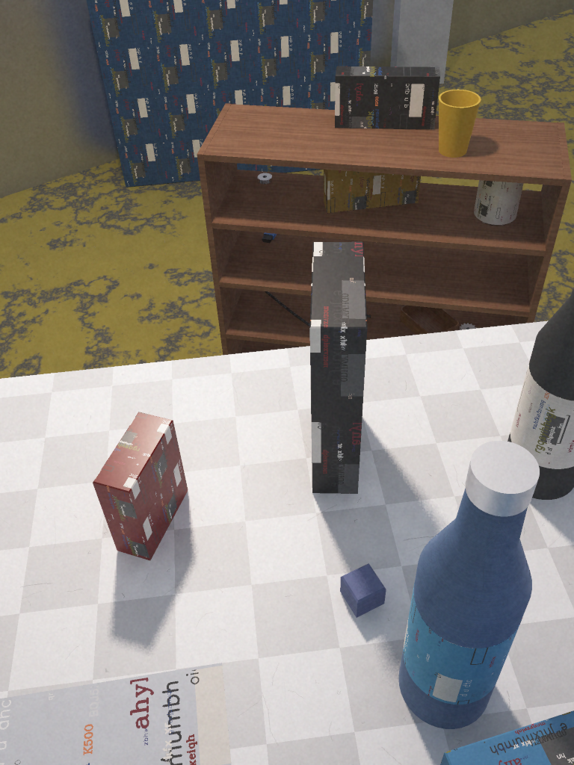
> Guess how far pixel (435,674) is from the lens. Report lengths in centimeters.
Around 42.7cm.
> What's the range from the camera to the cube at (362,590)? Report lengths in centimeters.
I'd estimate 51.8cm.
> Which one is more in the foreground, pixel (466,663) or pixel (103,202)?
Pixel (466,663).
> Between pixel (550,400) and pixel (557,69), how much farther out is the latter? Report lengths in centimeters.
251.0cm.
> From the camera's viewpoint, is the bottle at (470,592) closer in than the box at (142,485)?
yes
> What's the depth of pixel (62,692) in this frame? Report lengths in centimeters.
49.8cm from the camera.
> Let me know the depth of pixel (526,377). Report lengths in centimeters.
It's about 54.3cm away.
